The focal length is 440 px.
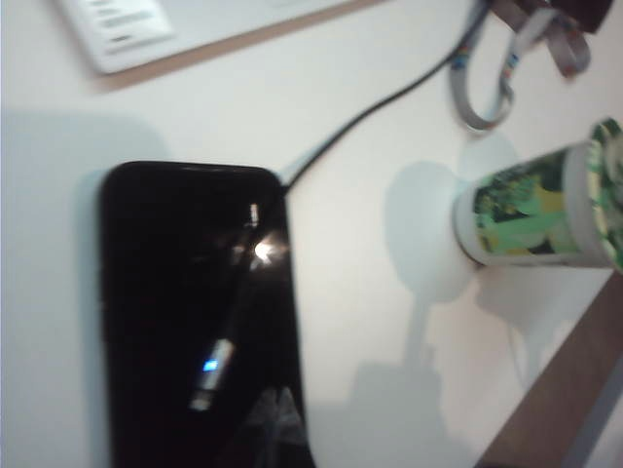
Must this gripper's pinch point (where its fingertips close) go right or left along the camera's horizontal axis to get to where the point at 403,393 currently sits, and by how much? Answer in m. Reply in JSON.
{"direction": "right", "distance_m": 0.058}

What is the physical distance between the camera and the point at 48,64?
6.46 inches

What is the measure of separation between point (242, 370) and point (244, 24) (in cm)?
15.9

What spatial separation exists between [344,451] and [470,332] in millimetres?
126

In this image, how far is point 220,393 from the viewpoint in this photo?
0.584 ft

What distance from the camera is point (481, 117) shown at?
31.8 cm

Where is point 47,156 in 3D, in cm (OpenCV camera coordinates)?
(-9.9, -2.8, 16.1)

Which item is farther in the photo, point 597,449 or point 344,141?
point 597,449

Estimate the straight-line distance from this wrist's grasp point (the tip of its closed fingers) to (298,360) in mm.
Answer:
110

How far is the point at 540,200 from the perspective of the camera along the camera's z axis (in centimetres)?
24.7

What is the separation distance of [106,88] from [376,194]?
15.0cm

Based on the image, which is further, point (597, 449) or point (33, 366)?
point (597, 449)

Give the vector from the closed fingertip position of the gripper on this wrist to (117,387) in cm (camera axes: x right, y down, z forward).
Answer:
(-6.2, 1.6, 6.3)

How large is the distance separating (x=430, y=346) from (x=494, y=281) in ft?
0.284

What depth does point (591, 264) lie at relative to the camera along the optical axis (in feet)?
0.796

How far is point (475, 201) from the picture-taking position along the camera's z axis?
0.287 m

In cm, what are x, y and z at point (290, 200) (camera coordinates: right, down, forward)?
(-1.5, -1.8, 22.4)

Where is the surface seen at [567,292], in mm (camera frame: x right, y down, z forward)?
(218, 50, 393)

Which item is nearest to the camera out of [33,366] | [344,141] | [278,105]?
[33,366]

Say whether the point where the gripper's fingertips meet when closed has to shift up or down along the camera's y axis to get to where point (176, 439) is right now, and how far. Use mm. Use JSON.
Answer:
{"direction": "down", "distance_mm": 38}

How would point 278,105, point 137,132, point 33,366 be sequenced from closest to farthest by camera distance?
point 33,366 < point 137,132 < point 278,105

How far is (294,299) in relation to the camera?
0.205 m

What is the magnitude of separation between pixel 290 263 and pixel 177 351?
63 mm

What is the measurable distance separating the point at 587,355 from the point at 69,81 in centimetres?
44.3

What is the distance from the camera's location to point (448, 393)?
0.280m

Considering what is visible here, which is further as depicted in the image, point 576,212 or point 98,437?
point 576,212

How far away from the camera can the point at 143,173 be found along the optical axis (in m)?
0.170
